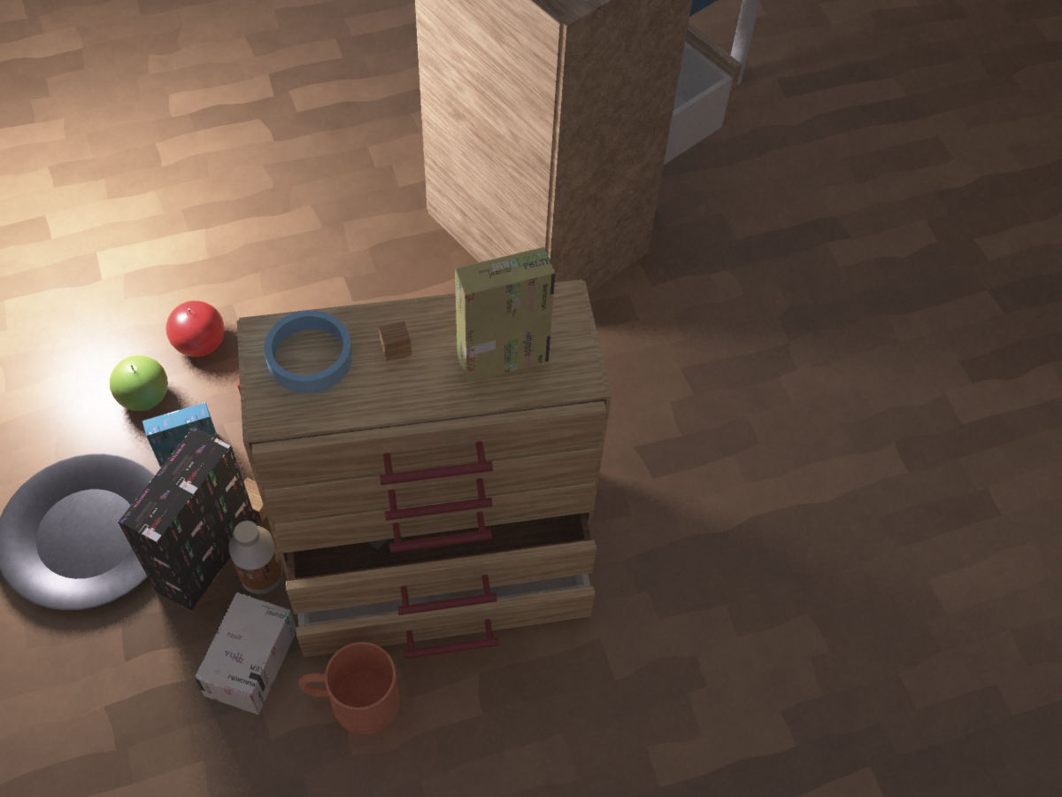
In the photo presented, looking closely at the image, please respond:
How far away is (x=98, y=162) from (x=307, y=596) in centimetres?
93.0

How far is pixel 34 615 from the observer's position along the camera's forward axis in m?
1.655

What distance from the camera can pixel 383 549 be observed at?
5.289ft

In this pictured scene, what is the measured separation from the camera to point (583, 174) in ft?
5.562

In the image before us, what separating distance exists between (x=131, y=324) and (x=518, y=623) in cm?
75.1

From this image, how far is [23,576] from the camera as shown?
1.670 m

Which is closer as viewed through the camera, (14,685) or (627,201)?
(14,685)

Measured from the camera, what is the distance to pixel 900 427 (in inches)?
72.81

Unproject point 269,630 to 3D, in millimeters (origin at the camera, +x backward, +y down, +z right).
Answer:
(-1583, 288, -326)

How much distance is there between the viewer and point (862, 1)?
233.4 cm

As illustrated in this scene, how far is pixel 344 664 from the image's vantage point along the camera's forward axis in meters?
1.583

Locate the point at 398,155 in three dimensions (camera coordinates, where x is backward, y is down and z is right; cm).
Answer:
(-209.8, -40.1, -21.9)

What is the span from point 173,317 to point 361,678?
596 mm

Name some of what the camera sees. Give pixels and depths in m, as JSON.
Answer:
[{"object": "bottle", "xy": [255, 558], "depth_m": 1.601}, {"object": "box", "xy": [188, 518], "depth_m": 1.539}]

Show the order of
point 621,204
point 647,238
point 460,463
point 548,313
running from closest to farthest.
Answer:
point 548,313
point 460,463
point 621,204
point 647,238

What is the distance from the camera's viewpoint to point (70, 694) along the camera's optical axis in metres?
1.600

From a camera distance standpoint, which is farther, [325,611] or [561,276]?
[561,276]

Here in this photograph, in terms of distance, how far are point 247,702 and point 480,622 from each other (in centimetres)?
30.4
